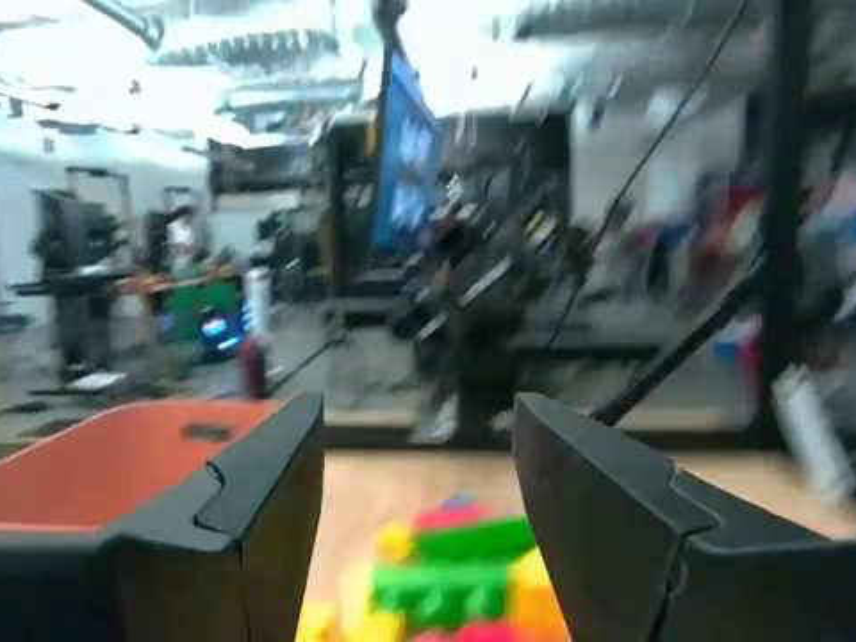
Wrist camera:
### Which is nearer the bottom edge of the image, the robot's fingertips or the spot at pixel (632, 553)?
The spot at pixel (632, 553).

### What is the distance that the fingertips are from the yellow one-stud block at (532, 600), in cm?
32.2 cm.

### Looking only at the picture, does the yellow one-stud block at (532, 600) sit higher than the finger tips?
No.

